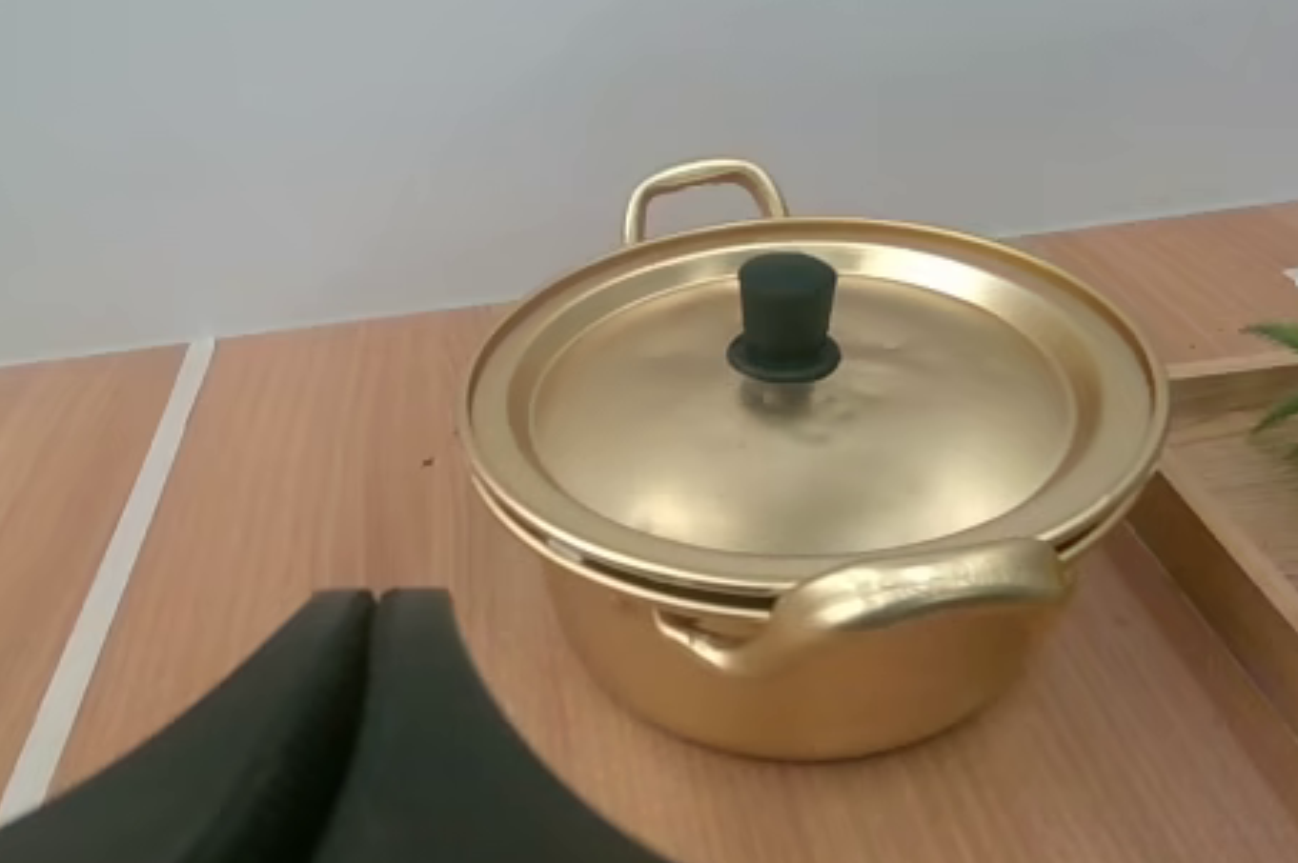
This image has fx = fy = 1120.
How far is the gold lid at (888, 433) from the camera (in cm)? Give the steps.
Physical size: about 16.8 cm
Opposite edges: (511, 314), (1122, 507)
Size in pixels = sqrt((1122 - 511)^2 + (507 - 314)^2) = 641 px
Depth = focal length * physical size / size in pixels = 1120 * 16.8 / 641 = 29.4 cm
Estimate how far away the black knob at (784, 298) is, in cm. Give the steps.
Physical size: about 3.3 cm
Opposite edges: (784, 252), (784, 381)
Size in pixels = 381 - 252 = 129 px
Depth = focal length * physical size / size in pixels = 1120 * 3.3 / 129 = 28.7 cm
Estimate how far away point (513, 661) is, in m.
0.313
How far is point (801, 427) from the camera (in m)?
0.264
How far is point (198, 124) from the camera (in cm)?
44.8
